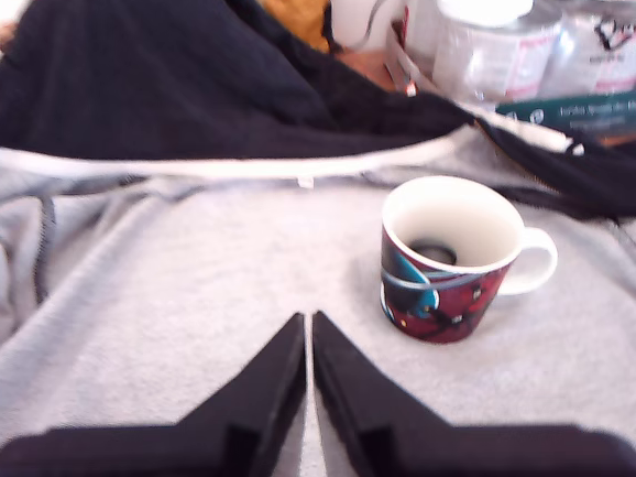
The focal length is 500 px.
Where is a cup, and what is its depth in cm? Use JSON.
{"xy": [453, 237], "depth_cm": 35.2}
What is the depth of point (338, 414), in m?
0.089
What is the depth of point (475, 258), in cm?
34.0
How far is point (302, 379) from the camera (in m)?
0.114
